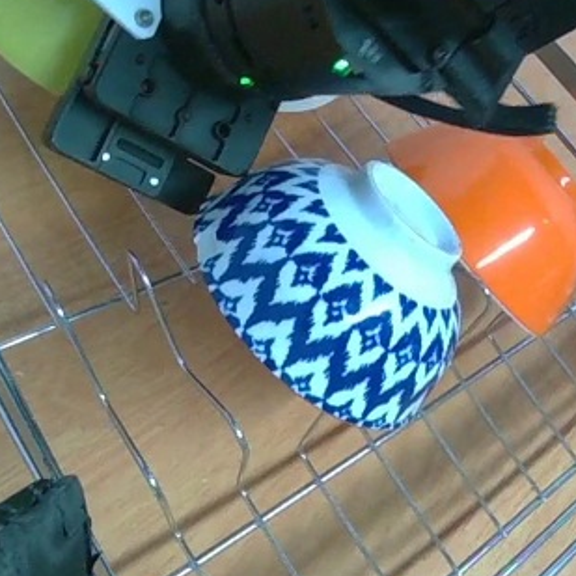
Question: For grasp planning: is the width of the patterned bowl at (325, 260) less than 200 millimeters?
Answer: Yep.

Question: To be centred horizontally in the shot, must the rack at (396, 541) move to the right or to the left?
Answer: left

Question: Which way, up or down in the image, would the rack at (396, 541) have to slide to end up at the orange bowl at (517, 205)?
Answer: up

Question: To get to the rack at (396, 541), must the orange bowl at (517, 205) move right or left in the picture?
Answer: left

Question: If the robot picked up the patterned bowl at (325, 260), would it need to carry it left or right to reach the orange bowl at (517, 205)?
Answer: right

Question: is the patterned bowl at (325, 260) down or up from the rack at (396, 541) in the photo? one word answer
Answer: up

